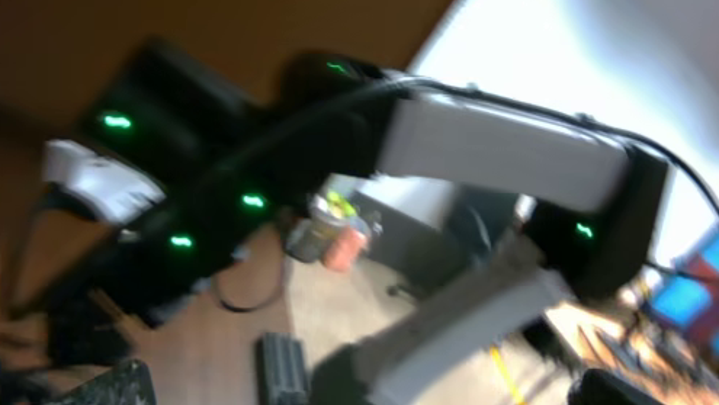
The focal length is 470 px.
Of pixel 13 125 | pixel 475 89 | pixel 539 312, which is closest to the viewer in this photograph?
pixel 475 89

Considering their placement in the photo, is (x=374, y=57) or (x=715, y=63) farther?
(x=715, y=63)

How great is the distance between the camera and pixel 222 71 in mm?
792

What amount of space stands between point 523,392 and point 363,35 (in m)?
2.094

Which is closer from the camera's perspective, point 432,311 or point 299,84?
point 299,84

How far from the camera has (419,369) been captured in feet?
1.347

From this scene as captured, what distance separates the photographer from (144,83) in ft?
0.837

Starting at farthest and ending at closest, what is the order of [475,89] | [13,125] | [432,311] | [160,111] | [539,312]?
[13,125], [432,311], [539,312], [475,89], [160,111]

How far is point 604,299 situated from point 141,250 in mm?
348

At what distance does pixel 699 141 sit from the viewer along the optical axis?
2.204 meters

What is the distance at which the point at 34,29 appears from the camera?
71.9 cm

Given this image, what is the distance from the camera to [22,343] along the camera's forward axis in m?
0.469

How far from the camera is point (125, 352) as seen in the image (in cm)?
31.2

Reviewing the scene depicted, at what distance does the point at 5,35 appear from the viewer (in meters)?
0.716

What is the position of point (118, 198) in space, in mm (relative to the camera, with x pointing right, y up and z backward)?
(-177, 3, -351)

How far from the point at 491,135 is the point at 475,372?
2260mm

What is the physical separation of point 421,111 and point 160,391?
0.423 metres

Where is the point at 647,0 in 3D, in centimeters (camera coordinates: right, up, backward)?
(116.4, 81.6, -188.8)

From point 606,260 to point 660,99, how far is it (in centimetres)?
215.2

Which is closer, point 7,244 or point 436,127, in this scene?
point 436,127

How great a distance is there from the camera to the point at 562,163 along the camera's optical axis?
32.2 centimetres

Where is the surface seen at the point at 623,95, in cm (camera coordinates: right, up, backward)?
(117.8, 47.8, -207.0)

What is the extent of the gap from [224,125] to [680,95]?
7.926ft
